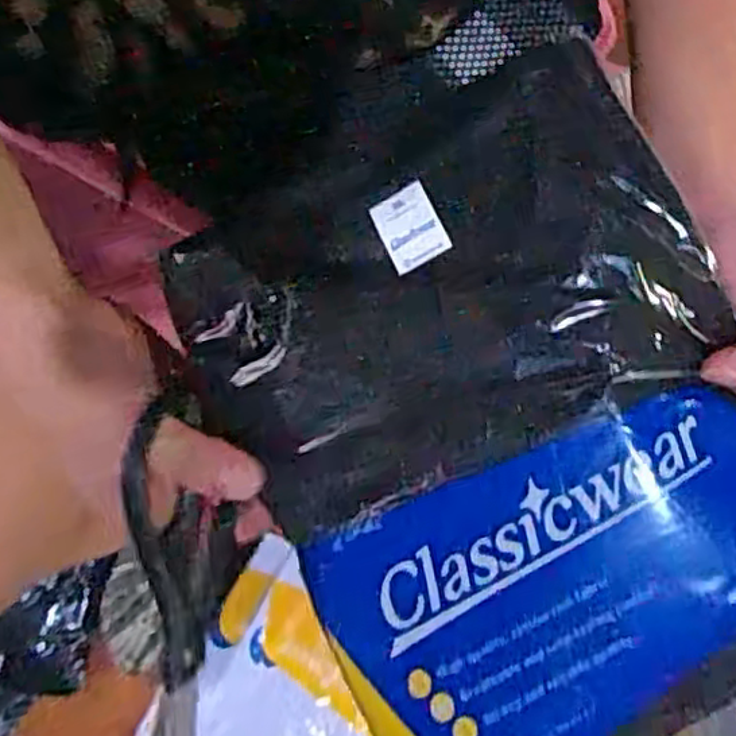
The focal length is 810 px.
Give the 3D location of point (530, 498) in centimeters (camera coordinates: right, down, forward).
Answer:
(6.3, 4.7, 31.4)

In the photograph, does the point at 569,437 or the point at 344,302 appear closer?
the point at 569,437

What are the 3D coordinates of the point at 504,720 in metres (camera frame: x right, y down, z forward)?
(0.052, 0.124, 0.318)

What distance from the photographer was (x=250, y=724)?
0.977 metres

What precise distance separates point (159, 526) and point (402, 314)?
118 millimetres

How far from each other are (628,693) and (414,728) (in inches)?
3.16

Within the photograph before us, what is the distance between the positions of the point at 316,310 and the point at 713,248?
0.550 ft

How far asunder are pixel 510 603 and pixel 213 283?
176 mm

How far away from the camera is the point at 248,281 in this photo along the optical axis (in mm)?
354

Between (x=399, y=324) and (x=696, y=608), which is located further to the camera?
(x=399, y=324)

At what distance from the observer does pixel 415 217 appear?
13.23 inches

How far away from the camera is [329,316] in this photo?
34.5 cm

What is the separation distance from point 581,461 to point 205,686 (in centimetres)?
77.6

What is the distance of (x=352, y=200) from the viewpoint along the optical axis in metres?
0.342

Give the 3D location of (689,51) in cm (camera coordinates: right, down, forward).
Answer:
(13.8, -13.5, 31.7)

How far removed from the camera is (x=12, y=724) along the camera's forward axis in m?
1.048

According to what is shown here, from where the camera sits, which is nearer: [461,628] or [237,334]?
[461,628]

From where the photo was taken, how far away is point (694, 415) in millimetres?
309

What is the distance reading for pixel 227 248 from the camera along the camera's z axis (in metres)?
0.357

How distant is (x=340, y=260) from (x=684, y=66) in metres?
0.171

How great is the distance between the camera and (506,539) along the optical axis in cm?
31.7
